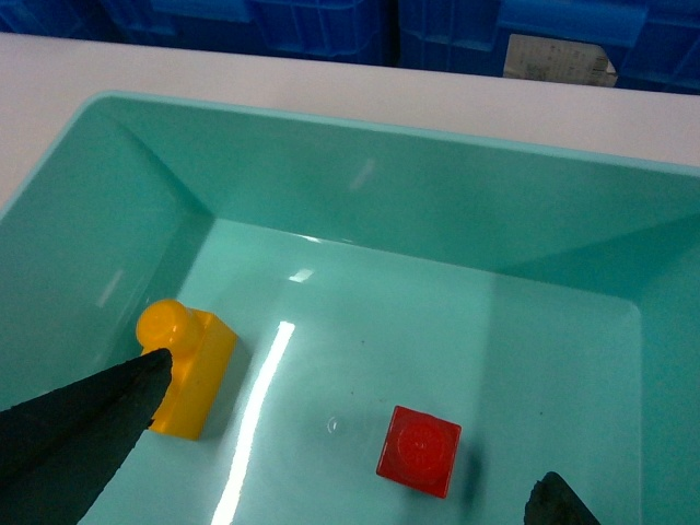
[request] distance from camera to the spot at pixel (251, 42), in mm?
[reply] about 432 millimeters
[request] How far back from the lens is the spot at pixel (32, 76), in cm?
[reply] about 40.2 centimeters
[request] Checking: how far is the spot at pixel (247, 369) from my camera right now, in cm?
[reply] about 25.1 centimeters
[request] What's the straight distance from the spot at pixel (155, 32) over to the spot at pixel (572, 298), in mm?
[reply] about 459 millimeters
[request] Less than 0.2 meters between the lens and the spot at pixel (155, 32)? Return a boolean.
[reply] false
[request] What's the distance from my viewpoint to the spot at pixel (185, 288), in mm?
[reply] about 276 millimeters
